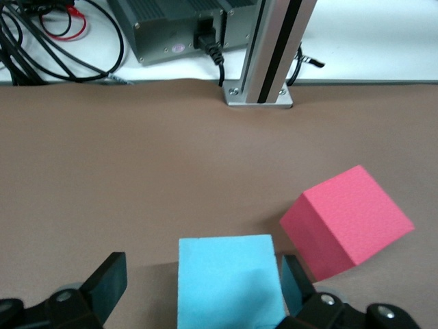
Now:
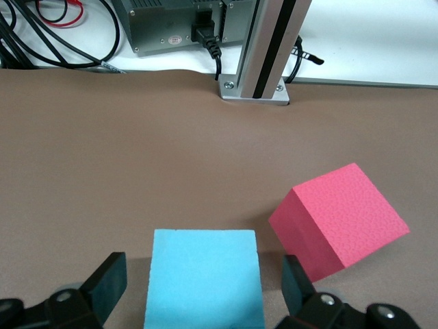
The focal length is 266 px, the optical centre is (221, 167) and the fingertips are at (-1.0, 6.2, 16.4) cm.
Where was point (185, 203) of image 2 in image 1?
[200, 208]
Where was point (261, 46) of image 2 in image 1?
[266, 53]
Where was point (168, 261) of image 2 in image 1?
[194, 267]
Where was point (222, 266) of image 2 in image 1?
[243, 270]
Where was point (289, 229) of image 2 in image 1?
[300, 230]
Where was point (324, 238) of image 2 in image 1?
[334, 239]
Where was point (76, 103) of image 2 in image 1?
[88, 117]
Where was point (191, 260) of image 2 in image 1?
[215, 265]
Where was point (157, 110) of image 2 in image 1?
[165, 119]
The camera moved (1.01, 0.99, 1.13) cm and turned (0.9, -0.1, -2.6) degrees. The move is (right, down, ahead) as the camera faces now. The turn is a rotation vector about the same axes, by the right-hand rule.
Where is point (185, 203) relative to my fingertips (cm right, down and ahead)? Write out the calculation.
Match in image 1: (200, 208)
Lens distortion: small
With the camera's turn undone = (200, 208) rotated by (-0.9, 0.1, 2.6) degrees = (198, 211)
Disparity in x = 198 - 185 = 13 px
Pixels from centre = 198 - 221 = -23 px
Depth = (focal length · move right - pixels from centre · move ahead) / disparity = (266 · 1.01 - (-23) · 1.13) / 13 = (268.66 - (-25.99)) / 13 = 294.65 / 13 = 22.7 cm
Right of the camera = (x - centre x) · depth / focal length = (185 - 221) · 22.7 / 266 = -3.1 cm
Down from the camera = (y - centre y) · depth / focal length = (203 - 167) · 22.7 / 266 = 3.1 cm
From the fingertips = (right, down, depth) - fingertips = (-3.1, 3.1, 22.7) - (-1.0, 6.2, 16.4) = (-2.1, -3.1, 6.3) cm
Between the fingers? no
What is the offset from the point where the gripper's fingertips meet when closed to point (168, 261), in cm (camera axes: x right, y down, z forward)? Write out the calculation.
Match in image 1: (194, 267)
Lens distortion: small
With the camera's turn undone = (194, 267) rotated by (-0.9, 0.1, 2.6) degrees = (190, 270)
Disparity in x = 190 - 168 = 22 px
Pixels from centre = 190 - 221 = -31 px
Depth = (focal length · move right - pixels from centre · move ahead) / disparity = (266 · 1.01 - (-31) · 1.13) / 22 = (268.66 - (-35.03)) / 22 = 303.69 / 22 = 13.8 cm
Right of the camera = (x - centre x) · depth / focal length = (168 - 221) · 13.8 / 266 = -2.7 cm
Down from the camera = (y - centre y) · depth / focal length = (261 - 167) · 13.8 / 266 = 4.9 cm
From the fingertips = (right, down, depth) - fingertips = (-2.7, 4.9, 13.8) - (-1.0, 6.2, 16.4) = (-1.7, -1.3, -2.6) cm
Between the fingers? maybe
